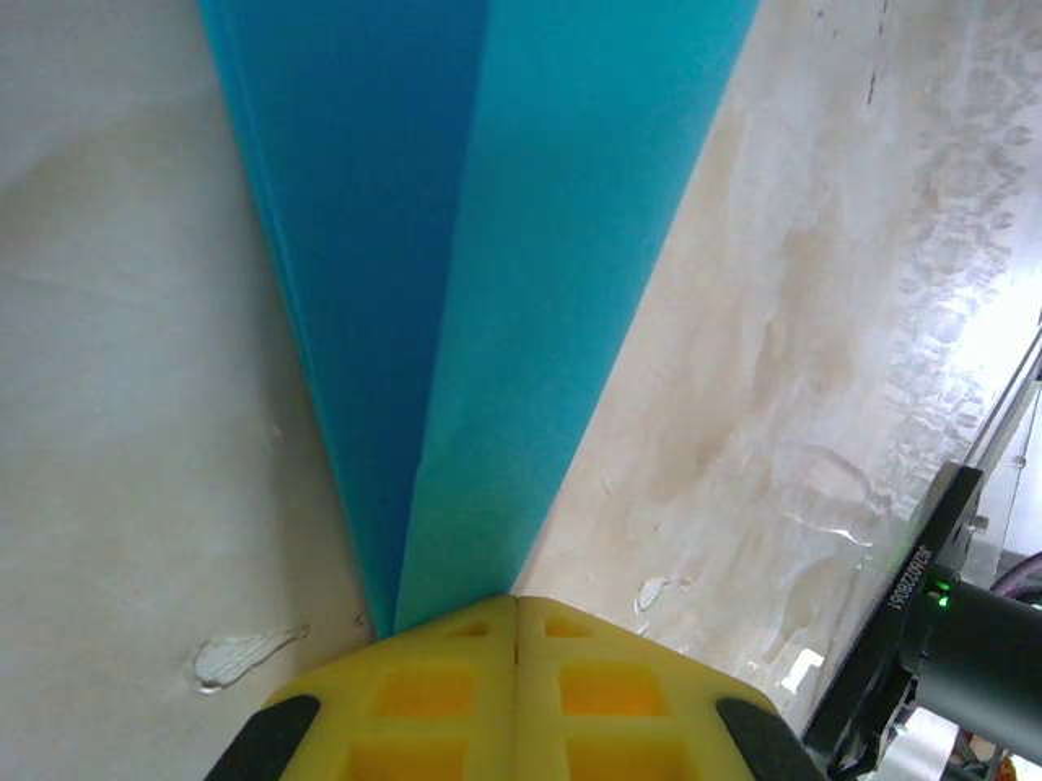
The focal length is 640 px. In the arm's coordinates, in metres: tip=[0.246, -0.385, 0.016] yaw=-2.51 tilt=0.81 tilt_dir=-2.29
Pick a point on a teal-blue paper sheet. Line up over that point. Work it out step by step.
Teal-blue paper sheet: at (468, 166)
Going straight down, the gripper lands at: (504, 622)
Gap right in the picture ≈ -0.010 m
Gap up in the picture ≈ 0.063 m
Picture right, in the arm's axes = (cos(yaw), sin(yaw)) = (cos(-2.51), sin(-2.51)) = (-0.807, -0.590)
Picture up, in the arm's axes = (-sin(yaw), cos(yaw)) = (0.590, -0.807)
Move = gap right × picture right + gap up × picture up = -0.010 × (-0.807, -0.590) + 0.063 × (0.590, -0.807) = (0.045, -0.045) m
New position = tip + move = (0.246, -0.385) + (0.045, -0.045) = (0.291, -0.430) m
Distance to move = √(0.045² + (-0.045)²) = 0.064 m
Lined up before the move (within 0.02 m)? 0.064 ≥ 0.02, so no
